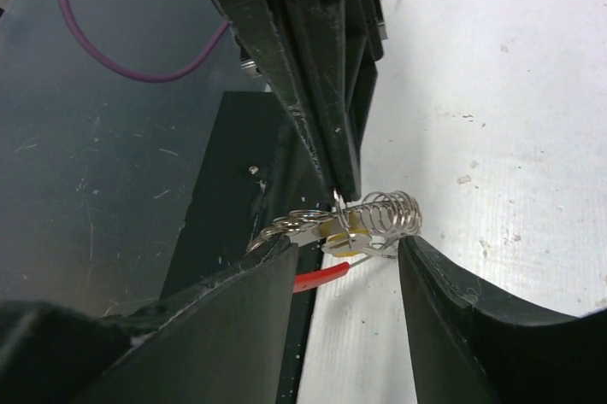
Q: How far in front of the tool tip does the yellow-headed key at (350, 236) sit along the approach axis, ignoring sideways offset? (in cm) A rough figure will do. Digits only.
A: 2
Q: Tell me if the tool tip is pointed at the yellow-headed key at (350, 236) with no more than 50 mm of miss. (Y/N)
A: Y
